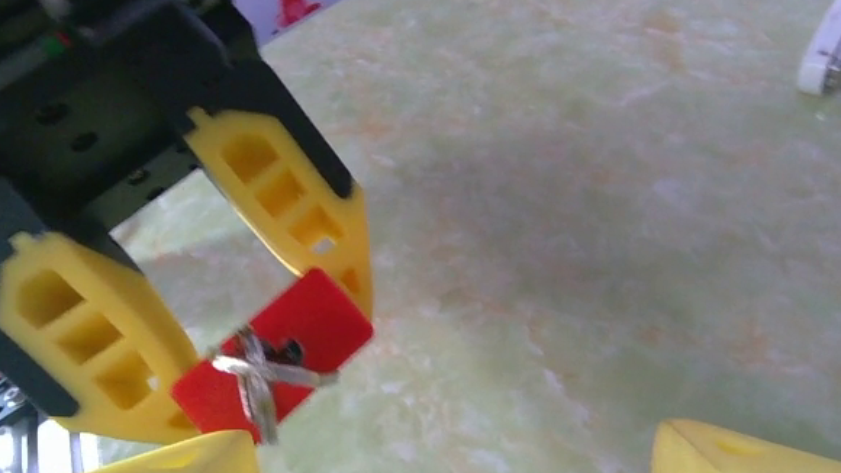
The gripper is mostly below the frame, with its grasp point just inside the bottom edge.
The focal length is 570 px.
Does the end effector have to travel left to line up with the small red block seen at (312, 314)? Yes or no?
yes
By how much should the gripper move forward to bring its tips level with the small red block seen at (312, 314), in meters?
approximately 0.030 meters
